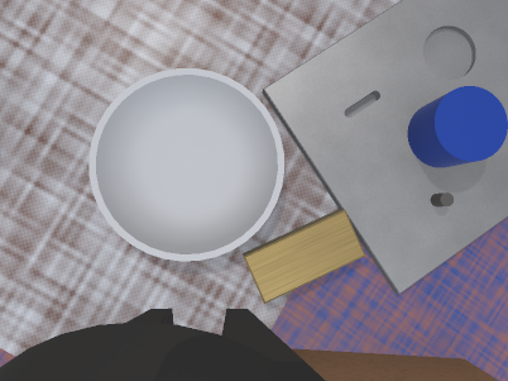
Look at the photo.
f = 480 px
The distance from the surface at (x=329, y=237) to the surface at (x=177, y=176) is 0.076 meters.
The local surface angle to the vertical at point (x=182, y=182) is 90 deg.
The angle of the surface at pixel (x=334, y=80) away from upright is 90 deg.
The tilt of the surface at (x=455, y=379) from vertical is 0 deg.
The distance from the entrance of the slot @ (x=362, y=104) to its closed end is 0.007 meters.
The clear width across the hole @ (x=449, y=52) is 0.027 meters.
